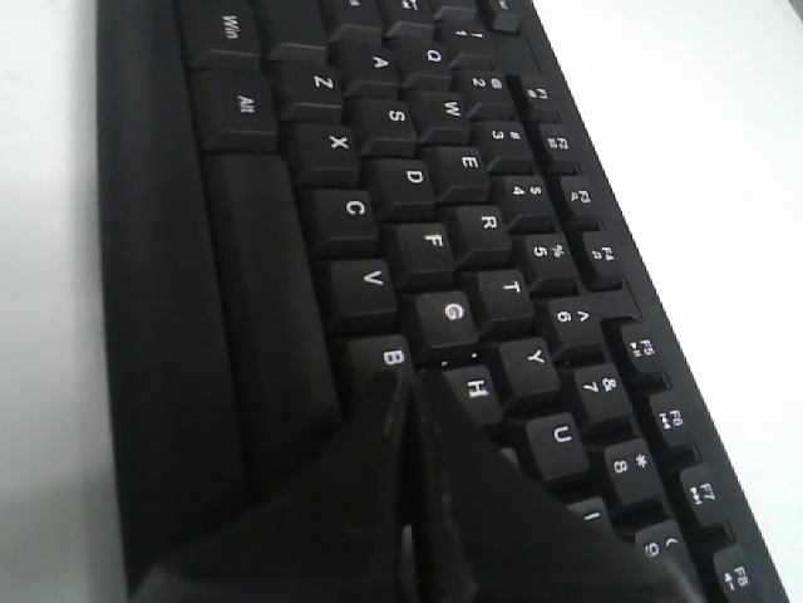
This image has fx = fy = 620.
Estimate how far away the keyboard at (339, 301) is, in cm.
16.4
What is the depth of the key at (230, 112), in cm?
14.3
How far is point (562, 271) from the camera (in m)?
0.167
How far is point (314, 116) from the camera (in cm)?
15.6
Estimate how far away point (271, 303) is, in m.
0.129
